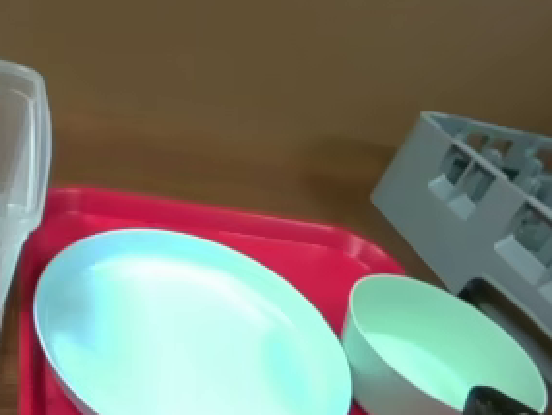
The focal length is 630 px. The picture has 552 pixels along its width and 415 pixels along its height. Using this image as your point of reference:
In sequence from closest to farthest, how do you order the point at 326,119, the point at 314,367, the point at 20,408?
1. the point at 20,408
2. the point at 314,367
3. the point at 326,119

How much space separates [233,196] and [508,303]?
23.3 centimetres

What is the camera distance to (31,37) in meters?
0.54

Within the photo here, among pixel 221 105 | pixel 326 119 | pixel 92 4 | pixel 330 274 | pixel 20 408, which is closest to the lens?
pixel 20 408

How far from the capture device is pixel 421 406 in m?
0.35

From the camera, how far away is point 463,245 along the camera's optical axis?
1.845ft

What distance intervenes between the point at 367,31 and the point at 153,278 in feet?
1.24

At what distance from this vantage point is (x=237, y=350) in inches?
15.10

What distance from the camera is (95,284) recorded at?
1.245 ft

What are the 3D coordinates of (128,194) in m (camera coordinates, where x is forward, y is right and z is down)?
(0.465, -0.111, -0.009)

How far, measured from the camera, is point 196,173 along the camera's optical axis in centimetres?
57.6

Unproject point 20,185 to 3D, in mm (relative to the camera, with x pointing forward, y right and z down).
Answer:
(313, -134, -12)

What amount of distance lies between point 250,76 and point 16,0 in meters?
0.24

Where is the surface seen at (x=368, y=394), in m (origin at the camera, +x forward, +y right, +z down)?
(0.366, 0.050, 0.104)

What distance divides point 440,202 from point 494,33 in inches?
9.22

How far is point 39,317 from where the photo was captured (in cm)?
32.1

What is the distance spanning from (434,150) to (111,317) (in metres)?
0.36

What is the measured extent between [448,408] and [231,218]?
0.722 feet

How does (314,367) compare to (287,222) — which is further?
(287,222)

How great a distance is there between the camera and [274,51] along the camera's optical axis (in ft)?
2.08

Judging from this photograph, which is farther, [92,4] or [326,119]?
[326,119]

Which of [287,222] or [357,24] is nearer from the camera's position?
[287,222]

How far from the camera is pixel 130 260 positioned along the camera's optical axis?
0.41m
